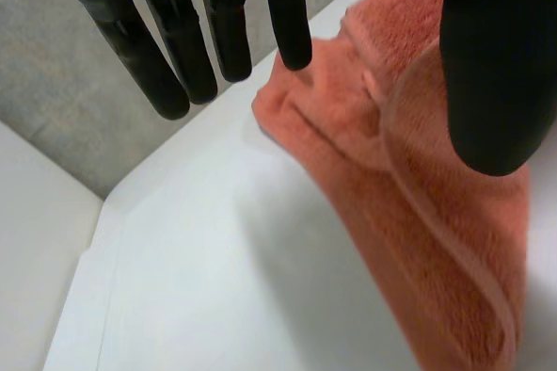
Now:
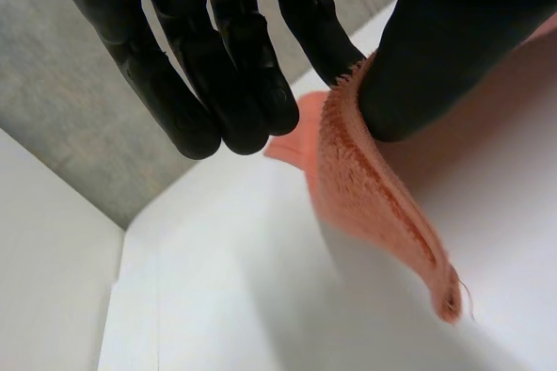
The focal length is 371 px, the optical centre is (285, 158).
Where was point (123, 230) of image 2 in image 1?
[102, 200]
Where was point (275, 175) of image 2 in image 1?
[237, 146]
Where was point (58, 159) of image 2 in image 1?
[32, 129]
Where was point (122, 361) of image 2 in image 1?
[75, 330]
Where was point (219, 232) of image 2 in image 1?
[178, 203]
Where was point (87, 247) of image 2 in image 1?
[59, 216]
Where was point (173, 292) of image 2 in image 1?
[129, 263]
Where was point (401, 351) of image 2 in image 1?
[307, 336]
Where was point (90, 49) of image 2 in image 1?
[57, 14]
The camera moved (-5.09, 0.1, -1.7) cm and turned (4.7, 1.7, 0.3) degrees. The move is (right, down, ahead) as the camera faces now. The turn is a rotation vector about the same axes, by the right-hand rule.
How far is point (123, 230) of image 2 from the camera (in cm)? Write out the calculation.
Match in image 1: (102, 200)
Lens distortion: small
Corrected for the turn = (102, 200) rotated by (-4.7, -1.7, -0.3) degrees = (86, 233)
Disparity in x = 86 − 123 = -37 px
Pixels from centre = 86 − 285 = -199 px
Depth = (focal length × move right − pixels from centre × move ahead) ÷ disparity = (371 × (-5.09) − (-199) × (-1.7)) ÷ (-37) = (-1888.39 − 338.3) ÷ (-37) = -2226.69 ÷ (-37) = 60.2 cm
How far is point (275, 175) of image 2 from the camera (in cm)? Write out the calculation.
Match in image 1: (237, 146)
Lens distortion: small
Corrected for the turn = (237, 146) rotated by (-4.7, -1.7, -0.3) degrees = (226, 177)
Disparity in x = 226 − 275 = -49 px
Pixels from centre = 226 − 285 = -59 px
Depth = (focal length × move right − pixels from centre × move ahead) ÷ disparity = (371 × (-5.09) − (-59) × (-1.7)) ÷ (-49) = (-1888.39 − 100.3) ÷ (-49) = -1988.69 ÷ (-49) = 40.6 cm
